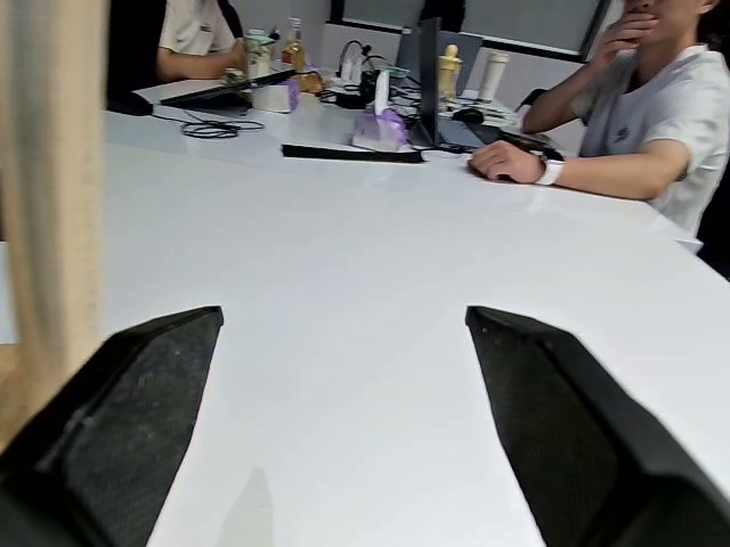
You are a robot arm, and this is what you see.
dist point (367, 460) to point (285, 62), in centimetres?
116.0 cm
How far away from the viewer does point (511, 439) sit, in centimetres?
7.7 cm
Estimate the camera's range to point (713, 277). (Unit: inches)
17.8 in
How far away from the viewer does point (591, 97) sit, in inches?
36.4 in
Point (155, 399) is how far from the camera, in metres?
0.069 m
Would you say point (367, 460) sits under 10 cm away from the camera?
nope
